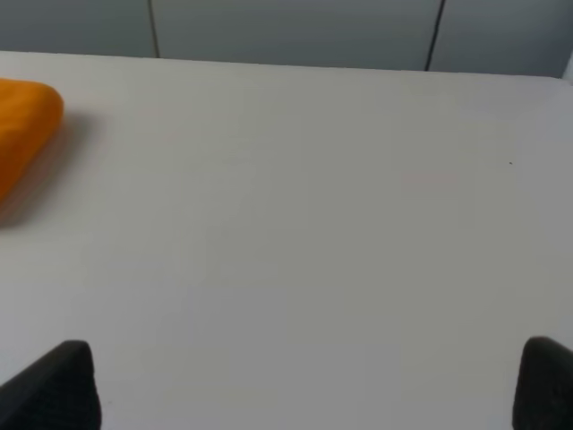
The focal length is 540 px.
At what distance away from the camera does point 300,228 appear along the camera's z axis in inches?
17.44

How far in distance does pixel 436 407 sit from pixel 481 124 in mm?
310

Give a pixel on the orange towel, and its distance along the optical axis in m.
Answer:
(22, 125), 0.491 m

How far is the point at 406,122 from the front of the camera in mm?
542

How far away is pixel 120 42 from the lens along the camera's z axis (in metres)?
0.712

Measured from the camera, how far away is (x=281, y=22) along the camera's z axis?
672 millimetres

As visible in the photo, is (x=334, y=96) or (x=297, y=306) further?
(x=334, y=96)

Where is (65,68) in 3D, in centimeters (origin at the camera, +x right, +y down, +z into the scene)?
(-24.7, -17.0, 61.5)

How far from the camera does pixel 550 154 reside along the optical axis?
0.507 m

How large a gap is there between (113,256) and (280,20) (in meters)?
0.393

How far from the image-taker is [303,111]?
1.825 ft

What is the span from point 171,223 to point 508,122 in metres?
0.345

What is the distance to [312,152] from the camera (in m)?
0.512

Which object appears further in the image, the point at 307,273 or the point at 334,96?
the point at 334,96

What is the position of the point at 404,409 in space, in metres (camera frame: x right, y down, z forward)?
(0.073, 0.117, 0.334)

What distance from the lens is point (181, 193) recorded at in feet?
1.545

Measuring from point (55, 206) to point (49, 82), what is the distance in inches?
7.99

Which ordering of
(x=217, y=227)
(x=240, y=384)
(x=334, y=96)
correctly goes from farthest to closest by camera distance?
(x=334, y=96) → (x=217, y=227) → (x=240, y=384)
